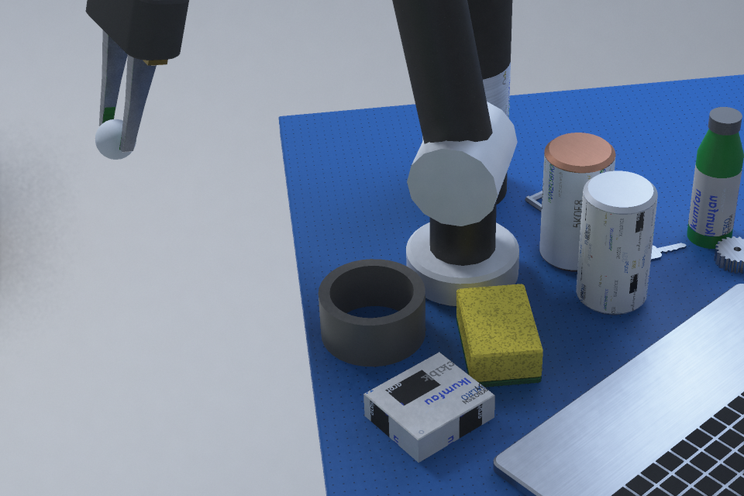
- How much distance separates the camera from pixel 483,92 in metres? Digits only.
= 1.23
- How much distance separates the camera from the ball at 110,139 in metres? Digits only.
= 1.36
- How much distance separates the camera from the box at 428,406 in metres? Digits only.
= 1.17
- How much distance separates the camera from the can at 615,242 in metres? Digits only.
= 1.25
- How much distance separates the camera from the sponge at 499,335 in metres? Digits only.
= 1.22
